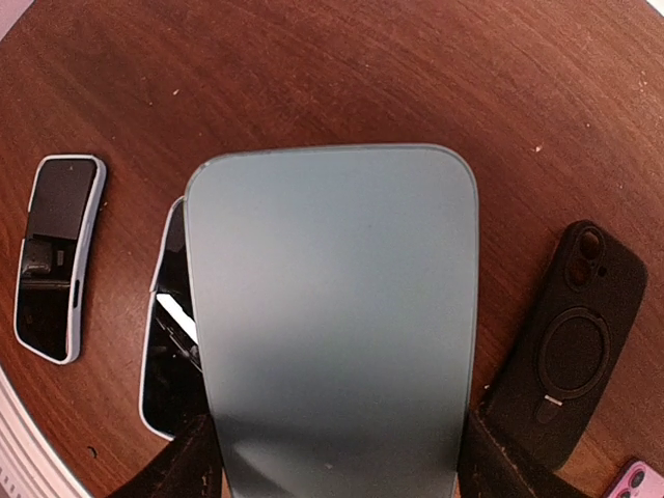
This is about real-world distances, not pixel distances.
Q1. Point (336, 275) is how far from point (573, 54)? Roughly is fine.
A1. ~0.28 m

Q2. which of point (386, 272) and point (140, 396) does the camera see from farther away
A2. Probably point (140, 396).

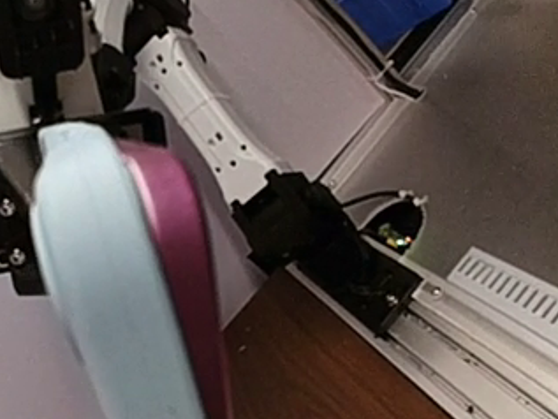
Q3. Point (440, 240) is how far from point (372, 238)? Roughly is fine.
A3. ~0.11 m

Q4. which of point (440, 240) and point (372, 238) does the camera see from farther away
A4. Probably point (372, 238).

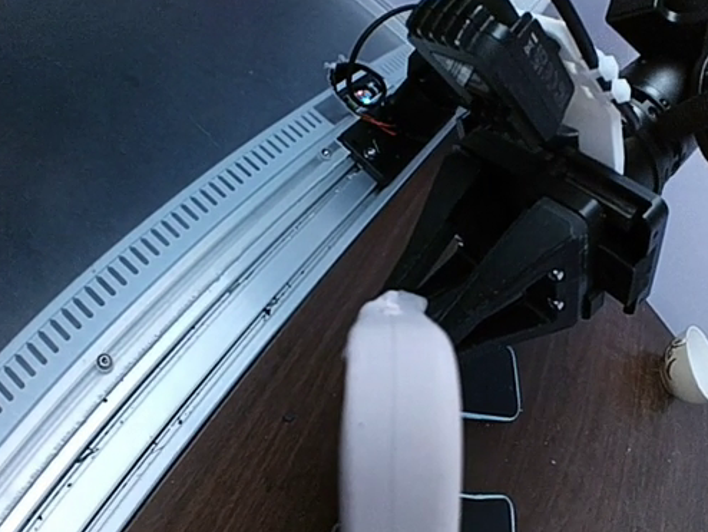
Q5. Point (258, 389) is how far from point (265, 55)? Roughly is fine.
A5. ~0.34 m

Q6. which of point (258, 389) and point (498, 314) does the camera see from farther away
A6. Probably point (258, 389).

